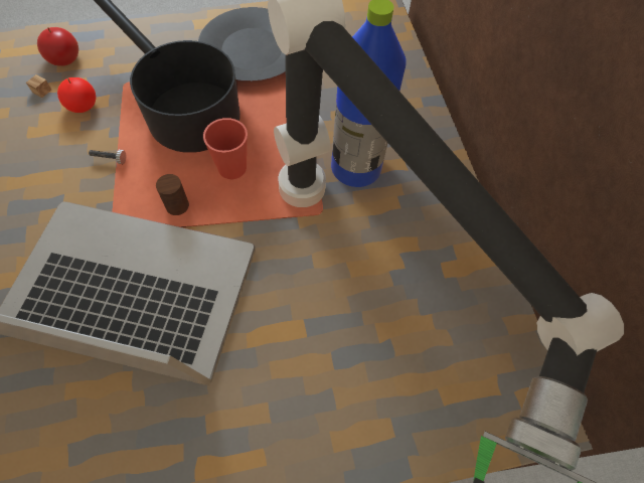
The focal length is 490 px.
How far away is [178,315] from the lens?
0.704 meters

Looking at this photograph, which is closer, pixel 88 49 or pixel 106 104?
pixel 106 104

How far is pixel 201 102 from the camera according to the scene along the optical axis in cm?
90.2

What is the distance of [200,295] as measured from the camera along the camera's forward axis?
71.9cm

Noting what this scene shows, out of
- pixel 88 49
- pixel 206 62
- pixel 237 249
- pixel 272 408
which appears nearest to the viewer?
pixel 272 408

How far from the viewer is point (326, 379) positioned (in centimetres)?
68.1

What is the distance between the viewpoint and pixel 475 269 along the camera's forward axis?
76.8 centimetres

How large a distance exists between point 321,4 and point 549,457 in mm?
504

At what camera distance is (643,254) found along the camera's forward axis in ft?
1.866

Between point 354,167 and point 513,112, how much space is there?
270 millimetres

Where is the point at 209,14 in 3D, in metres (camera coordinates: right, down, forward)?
(-0.234, -0.472, 1.025)

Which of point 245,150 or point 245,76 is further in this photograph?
point 245,76

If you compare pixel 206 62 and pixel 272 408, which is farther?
pixel 206 62

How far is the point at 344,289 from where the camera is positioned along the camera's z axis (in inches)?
29.33

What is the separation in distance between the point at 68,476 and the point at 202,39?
77.3 centimetres

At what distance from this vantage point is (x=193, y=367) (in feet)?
2.200

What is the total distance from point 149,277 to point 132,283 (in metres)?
0.026

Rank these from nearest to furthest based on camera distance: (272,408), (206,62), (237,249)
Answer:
(272,408) < (237,249) < (206,62)

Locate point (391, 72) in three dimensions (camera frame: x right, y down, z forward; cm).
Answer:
(8.9, -21.4, 62.7)

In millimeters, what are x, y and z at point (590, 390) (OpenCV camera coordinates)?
(387, 215, 710)

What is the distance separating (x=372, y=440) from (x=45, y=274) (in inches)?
20.70

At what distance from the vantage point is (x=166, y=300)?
0.714m

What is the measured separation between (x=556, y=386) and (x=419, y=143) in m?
0.288
